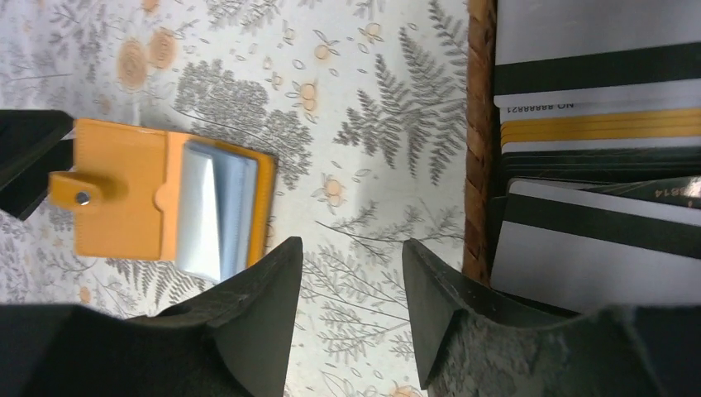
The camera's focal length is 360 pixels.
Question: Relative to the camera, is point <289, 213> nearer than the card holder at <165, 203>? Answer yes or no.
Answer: yes

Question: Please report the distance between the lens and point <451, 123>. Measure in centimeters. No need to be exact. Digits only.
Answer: 18

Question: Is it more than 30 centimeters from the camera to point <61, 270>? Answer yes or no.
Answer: yes

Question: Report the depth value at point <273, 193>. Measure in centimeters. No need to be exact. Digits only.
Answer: 24

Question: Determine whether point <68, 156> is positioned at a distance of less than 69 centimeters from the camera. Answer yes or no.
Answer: yes

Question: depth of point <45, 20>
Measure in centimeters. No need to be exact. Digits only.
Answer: 34

